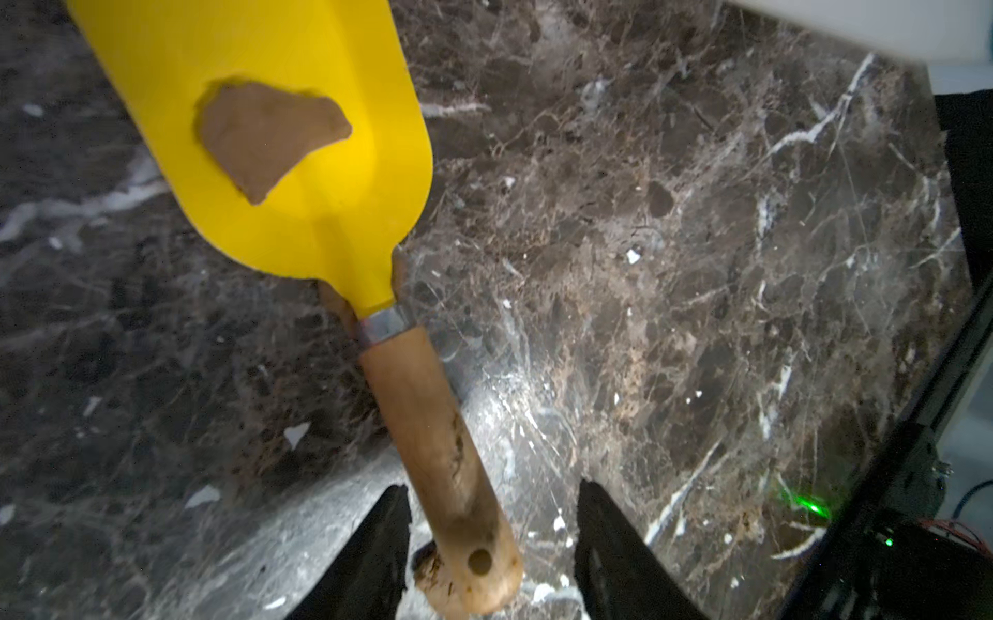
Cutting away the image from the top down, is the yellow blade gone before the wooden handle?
yes

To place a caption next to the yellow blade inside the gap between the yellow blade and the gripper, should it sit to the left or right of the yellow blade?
right

